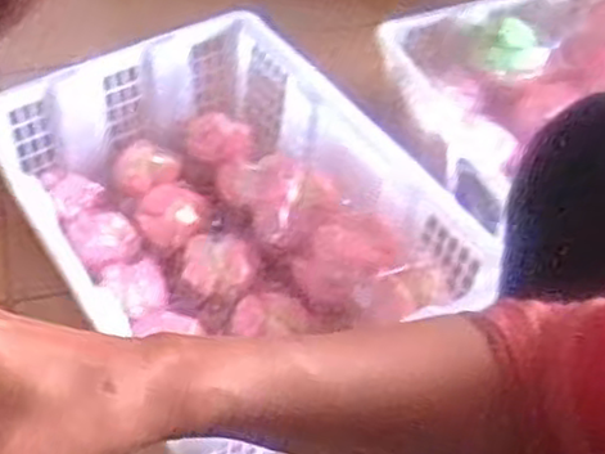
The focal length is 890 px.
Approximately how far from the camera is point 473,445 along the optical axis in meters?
0.402

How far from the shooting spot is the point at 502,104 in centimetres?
104.6

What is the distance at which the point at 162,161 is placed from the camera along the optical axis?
1.021m

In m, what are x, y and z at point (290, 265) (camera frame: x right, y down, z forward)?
(-0.013, 0.041, 0.946)

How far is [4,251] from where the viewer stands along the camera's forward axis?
38.63 inches

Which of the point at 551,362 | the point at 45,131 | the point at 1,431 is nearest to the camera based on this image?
the point at 1,431

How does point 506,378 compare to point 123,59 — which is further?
point 123,59

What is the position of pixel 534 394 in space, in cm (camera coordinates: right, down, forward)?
(9.8, 7.1, 39.6)

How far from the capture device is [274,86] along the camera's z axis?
1063 mm

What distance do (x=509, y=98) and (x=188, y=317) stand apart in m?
0.453

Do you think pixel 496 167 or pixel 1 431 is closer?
pixel 1 431

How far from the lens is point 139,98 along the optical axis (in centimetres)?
102.3

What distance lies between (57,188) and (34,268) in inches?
3.70

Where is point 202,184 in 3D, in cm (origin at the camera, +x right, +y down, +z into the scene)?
(-11.6, -4.9, 102.9)

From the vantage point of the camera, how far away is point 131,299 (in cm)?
86.8

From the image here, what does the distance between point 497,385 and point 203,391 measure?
13.7 centimetres

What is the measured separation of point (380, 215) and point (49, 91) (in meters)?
0.381

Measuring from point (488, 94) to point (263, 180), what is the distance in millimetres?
274

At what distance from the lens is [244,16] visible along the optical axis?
1027mm

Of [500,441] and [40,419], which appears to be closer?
[40,419]

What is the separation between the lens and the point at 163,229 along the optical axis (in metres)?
0.959

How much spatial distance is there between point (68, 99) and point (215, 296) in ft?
0.924

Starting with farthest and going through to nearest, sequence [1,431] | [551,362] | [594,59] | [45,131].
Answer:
[594,59] → [45,131] → [551,362] → [1,431]
